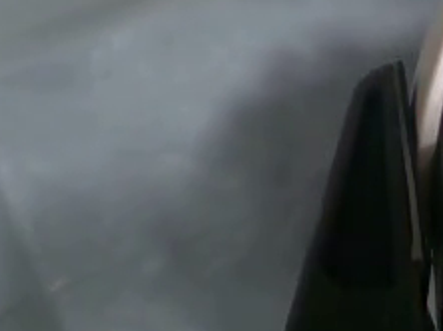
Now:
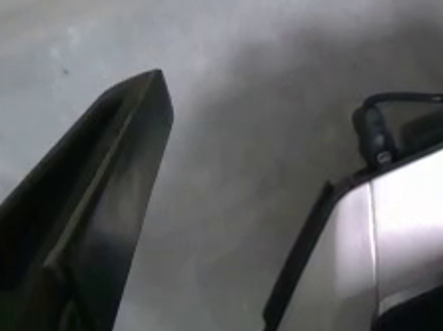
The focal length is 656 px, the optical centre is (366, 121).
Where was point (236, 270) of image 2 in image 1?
[262, 272]
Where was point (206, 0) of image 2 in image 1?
[244, 11]
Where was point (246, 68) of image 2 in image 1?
[280, 78]
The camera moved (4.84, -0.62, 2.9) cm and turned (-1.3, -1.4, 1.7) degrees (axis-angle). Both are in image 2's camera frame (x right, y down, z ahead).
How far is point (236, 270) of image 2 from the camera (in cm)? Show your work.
Match in image 1: (262, 272)
Lens distortion: small
Corrected for the turn = (262, 272) rotated by (1.3, 1.4, -1.7) degrees = (283, 259)
Disparity in x = 283 − 236 = 47 px
Pixels from centre = 283 − 366 = -83 px
Depth = (focal length × move right − pixels from centre × move ahead) / disparity = (656 × 4.84 − (-83) × 2.9) / 47 = (3175.04 − (-240.7)) / 47 = 3415.74 / 47 = 72.7 cm
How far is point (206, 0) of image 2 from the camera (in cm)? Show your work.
Match in image 1: (244, 11)
Lens distortion: small
Corrected for the turn = (244, 11) rotated by (1.3, 1.4, -1.7) degrees = (257, 0)
Disparity in x = 257 − 206 = 51 px
Pixels from centre = 257 − 366 = -109 px
Depth = (focal length × move right − pixels from centre × move ahead) / disparity = (656 × 4.84 − (-109) × 2.9) / 51 = (3175.04 − (-316.1)) / 51 = 3491.14 / 51 = 68.5 cm
